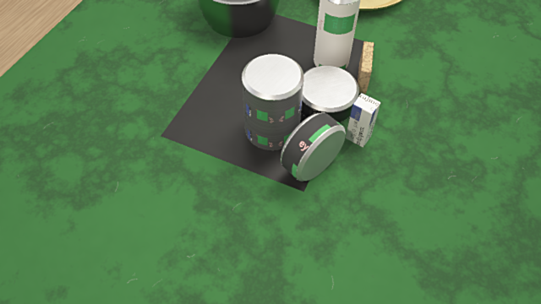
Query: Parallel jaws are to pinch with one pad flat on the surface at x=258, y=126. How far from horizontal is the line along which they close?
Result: 0°
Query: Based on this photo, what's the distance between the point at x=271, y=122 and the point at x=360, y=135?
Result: 12.4 cm
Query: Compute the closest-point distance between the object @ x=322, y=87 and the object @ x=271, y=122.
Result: 1.2 cm
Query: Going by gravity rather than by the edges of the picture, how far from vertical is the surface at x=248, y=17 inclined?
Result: 5°
